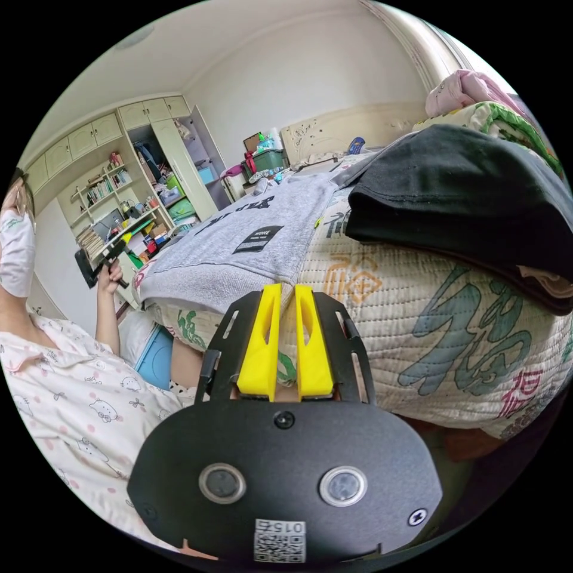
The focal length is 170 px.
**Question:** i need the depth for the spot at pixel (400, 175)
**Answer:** 0.17 metres

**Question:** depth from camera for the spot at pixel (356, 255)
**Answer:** 0.23 metres

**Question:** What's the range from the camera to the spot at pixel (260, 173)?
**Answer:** 2.49 metres

